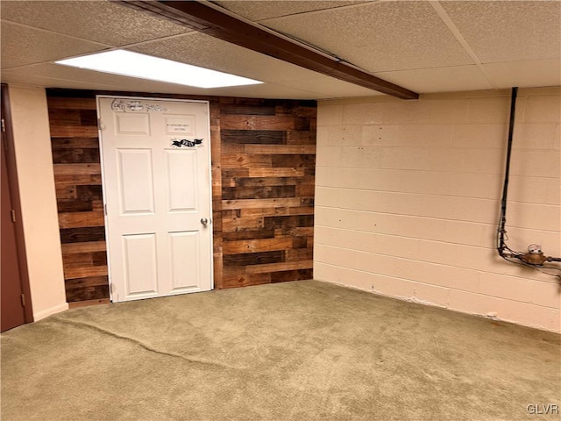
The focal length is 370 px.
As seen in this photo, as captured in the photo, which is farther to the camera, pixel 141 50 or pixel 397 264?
pixel 397 264

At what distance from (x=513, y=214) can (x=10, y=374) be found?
14.1 ft

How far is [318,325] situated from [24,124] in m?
3.20

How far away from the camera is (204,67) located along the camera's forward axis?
2422mm

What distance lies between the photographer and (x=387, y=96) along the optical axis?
3828 mm

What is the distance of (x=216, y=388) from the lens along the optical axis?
2.51m

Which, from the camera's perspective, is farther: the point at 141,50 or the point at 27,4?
the point at 141,50

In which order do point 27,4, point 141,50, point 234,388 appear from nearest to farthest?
point 27,4 < point 141,50 < point 234,388

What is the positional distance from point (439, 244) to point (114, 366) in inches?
124

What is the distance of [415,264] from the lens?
3.91 metres

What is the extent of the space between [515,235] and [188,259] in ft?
10.8

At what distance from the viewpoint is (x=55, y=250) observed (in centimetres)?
358

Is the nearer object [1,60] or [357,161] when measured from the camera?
[1,60]

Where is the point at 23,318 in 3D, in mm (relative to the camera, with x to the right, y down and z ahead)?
(-2367, 996, 3383)

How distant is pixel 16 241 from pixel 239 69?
254 centimetres

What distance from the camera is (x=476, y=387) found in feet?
8.37

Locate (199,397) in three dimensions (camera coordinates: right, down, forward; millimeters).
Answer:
(-533, 1230, 2416)

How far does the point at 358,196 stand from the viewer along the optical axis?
4.14 meters

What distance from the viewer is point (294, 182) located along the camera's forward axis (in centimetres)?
435

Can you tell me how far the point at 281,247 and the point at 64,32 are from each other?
10.4ft

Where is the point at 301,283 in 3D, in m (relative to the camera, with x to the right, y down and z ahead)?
(0.26, 0.89, 4.46)

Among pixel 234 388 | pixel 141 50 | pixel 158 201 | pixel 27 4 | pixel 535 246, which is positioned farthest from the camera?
pixel 158 201

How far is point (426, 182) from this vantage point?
147 inches
